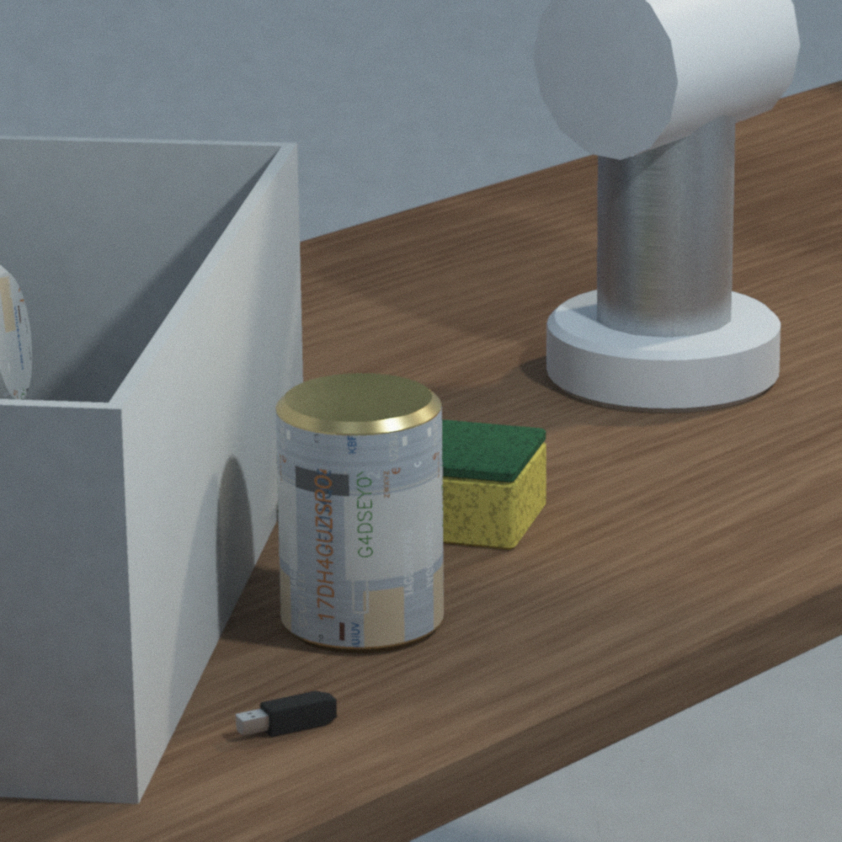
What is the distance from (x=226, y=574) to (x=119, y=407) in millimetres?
241

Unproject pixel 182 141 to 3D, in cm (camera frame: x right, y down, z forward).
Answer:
(-11.9, -14.0, 170.9)

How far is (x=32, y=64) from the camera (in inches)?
222.52

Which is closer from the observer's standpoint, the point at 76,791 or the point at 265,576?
the point at 76,791

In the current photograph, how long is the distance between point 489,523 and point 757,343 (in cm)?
26.0

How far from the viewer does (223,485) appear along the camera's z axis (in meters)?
1.54

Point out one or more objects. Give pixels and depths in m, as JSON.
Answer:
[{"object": "can", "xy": [360, 512], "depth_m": 1.500}]

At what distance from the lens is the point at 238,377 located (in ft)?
5.15

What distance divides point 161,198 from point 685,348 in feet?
0.98

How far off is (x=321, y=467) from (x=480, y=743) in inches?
5.79

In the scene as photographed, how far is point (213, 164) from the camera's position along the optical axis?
170.5cm

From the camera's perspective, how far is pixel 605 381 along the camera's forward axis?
1.83m

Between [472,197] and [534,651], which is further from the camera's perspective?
[472,197]

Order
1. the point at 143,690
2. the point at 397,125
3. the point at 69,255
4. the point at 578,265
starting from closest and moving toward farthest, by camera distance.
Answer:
the point at 143,690 → the point at 69,255 → the point at 578,265 → the point at 397,125

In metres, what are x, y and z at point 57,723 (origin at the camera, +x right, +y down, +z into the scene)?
(-0.147, 0.122, 1.380)

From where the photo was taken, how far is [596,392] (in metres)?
1.83

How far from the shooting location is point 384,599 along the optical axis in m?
1.52

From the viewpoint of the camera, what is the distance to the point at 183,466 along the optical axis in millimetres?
1452
